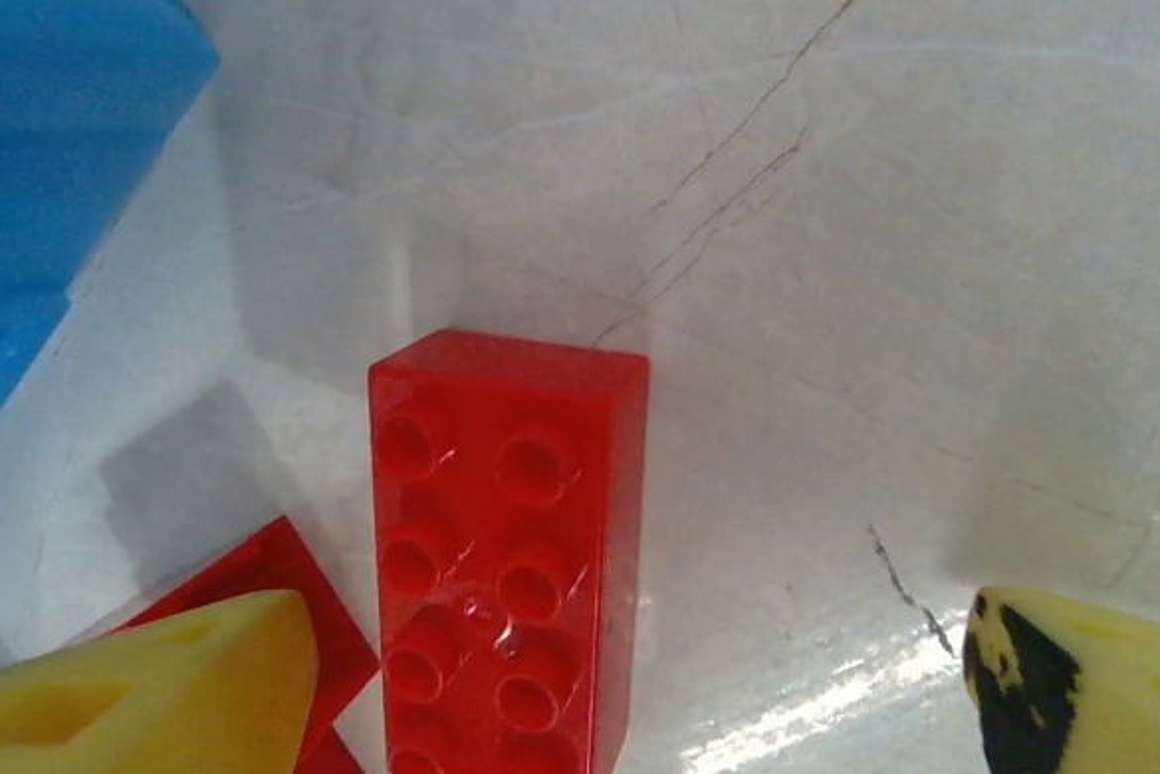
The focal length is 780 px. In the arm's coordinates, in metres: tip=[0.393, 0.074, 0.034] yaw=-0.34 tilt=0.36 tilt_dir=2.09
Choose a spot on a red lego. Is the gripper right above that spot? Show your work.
Red lego: pixel (504, 441)
Spot straight below the gripper: (676, 548)
Offset right in the picture ≈ -0.015 m
Offset up in the picture ≈ 0.023 m
Picture right, in the arm's axes = (cos(yaw), sin(yaw)) = (cos(-0.34), sin(-0.34)) = (0.943, -0.333)
Picture up, in the arm's axes = (-sin(yaw), cos(yaw)) = (0.333, 0.943)
Move = offset right × picture right + offset up × picture up = -0.015 × (0.943, -0.333) + 0.023 × (0.333, 0.943) = (-0.006, 0.027) m
New position = tip + move = (0.393, 0.074) + (-0.006, 0.027) = (0.387, 0.101) m
Distance to move = √((-0.006)² + 0.027²) = 0.028 m
Lined up (within 0.02 m)? 0.028 ≥ 0.02, so no
